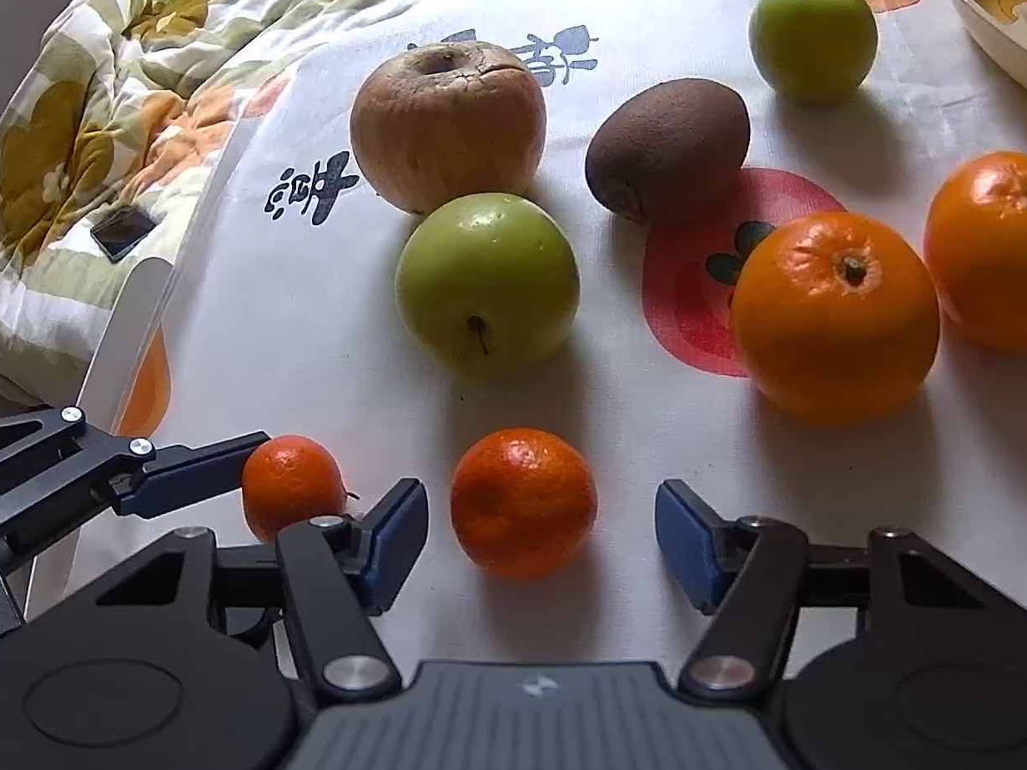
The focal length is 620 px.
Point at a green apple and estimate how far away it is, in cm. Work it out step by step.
Position in the image: (485, 278)
Endpoints: (401, 315), (571, 251)
Size in pixels = √((571 − 401)² + (315 − 251)²) = 182 px
Physical size ≈ 5.4 cm
Depth = focal length × physical size ÷ size in pixels = 620 × 5.4 ÷ 182 = 18.4 cm
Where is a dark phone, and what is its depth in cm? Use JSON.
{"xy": [123, 225], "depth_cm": 71.2}
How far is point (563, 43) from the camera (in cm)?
28.8
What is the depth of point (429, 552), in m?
0.179
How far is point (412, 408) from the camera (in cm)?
20.6
